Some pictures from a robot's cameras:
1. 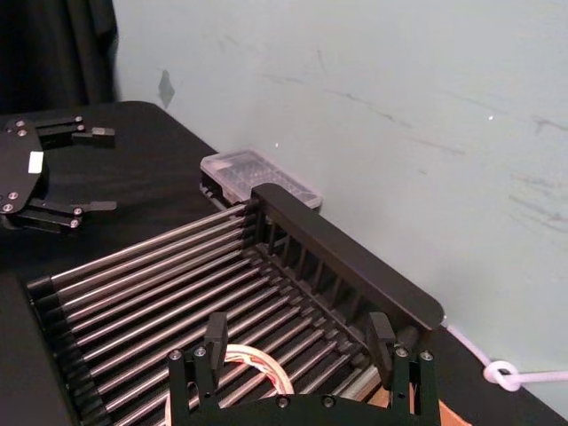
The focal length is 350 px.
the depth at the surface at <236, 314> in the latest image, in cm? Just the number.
33.1
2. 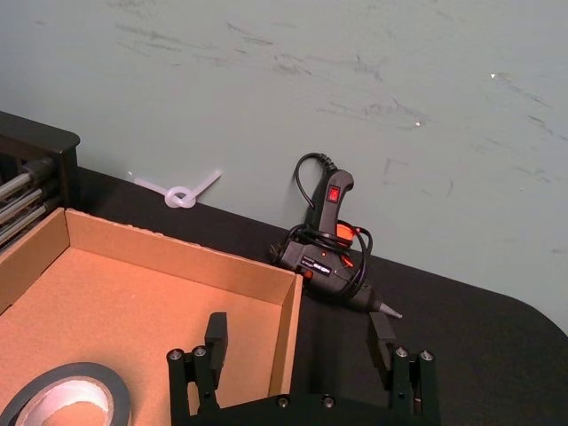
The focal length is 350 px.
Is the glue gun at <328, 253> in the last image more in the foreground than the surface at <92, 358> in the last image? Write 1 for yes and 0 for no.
0
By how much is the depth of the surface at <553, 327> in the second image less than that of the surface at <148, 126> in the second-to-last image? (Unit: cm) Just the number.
29.9
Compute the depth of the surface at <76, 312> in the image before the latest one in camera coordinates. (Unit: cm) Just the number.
28.2
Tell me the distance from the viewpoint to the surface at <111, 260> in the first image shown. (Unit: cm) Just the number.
28.1
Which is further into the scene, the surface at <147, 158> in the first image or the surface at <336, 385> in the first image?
surface at <147, 158> in the first image
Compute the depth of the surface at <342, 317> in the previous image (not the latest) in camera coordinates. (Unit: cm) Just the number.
33.0
